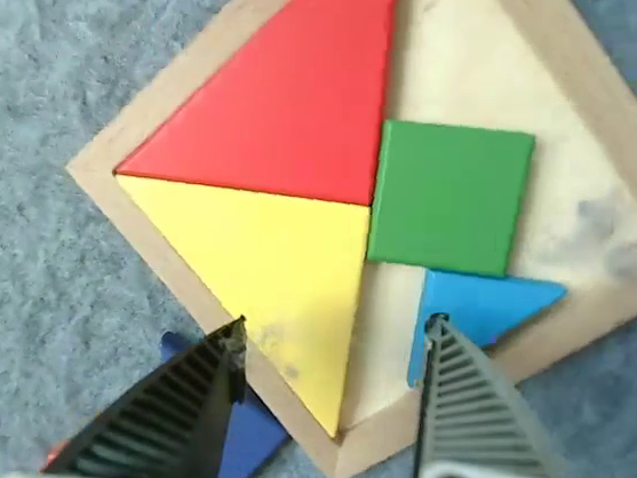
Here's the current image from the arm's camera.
Operator: the green square at (448, 194) how wide
Roughly is fine.
Robot: 0.04 m.
Operator: Distance of the yellow triangle at (265, 263) from the lens? Roughly is fine.
Robot: 0.14 m.
Operator: Distance of the blue triangle at (483, 303) from the lens? Roughly is fine.
Robot: 0.14 m.
